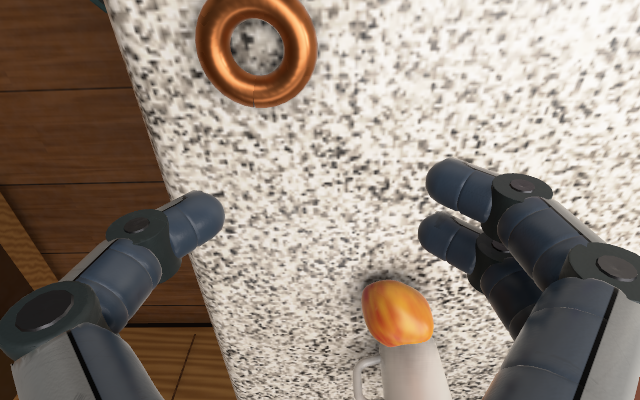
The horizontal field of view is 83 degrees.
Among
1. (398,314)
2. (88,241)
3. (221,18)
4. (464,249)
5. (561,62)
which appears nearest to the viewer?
(464,249)

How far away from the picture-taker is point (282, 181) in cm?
34.6

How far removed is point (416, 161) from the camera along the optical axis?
33.0cm

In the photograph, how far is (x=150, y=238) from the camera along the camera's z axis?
3.60 inches

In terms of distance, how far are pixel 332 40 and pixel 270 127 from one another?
0.289 feet

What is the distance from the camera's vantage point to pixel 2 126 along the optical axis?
1.37m

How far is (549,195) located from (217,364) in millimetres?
1942

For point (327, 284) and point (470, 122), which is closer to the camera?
point (470, 122)

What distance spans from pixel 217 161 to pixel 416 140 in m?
0.18

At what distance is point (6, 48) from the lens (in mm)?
1204

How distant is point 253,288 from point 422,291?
0.20 m

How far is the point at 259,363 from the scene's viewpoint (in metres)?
0.53

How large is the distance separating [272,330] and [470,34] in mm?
403

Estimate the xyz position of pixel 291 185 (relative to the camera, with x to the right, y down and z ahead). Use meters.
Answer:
(-0.027, -0.014, 0.348)

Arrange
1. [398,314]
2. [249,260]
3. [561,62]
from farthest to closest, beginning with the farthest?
1. [249,260]
2. [398,314]
3. [561,62]

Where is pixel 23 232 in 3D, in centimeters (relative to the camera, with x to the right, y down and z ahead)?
(-128.2, 14.1, 156.5)

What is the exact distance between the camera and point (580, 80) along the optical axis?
0.937 ft

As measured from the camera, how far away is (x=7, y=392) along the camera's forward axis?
4.840ft

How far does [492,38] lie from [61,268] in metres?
2.13

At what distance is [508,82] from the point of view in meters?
0.29

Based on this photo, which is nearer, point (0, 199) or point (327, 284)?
point (327, 284)

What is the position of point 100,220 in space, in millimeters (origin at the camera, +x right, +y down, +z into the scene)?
(-981, 92, 1618)

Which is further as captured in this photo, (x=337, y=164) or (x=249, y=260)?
(x=249, y=260)
